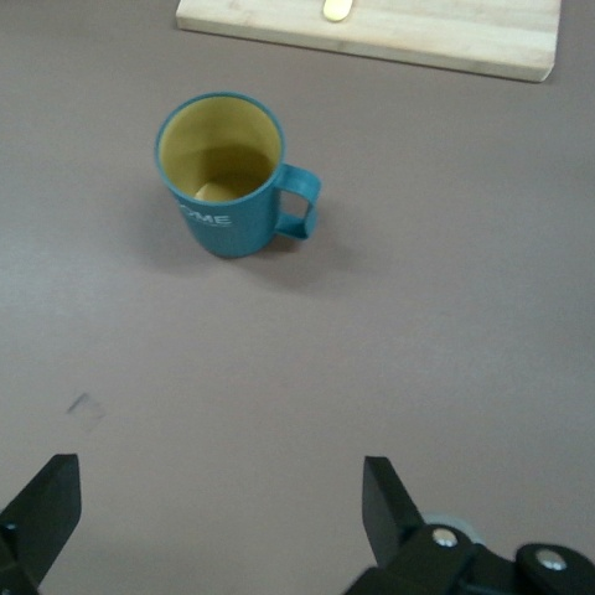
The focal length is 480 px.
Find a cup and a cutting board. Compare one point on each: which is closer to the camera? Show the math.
Cup: at (218, 148), depth ≈ 36.0 cm
Cutting board: at (497, 37), depth ≈ 40.4 cm
Comparison: 36.0 < 40.4
Closer: cup
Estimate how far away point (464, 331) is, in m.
0.355
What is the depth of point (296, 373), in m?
0.355
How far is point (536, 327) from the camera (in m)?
0.352
